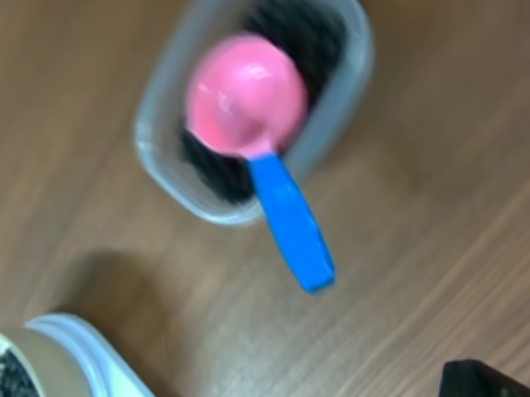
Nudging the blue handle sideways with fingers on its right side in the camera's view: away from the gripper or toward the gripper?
Toward the gripper.

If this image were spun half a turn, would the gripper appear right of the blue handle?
Yes.

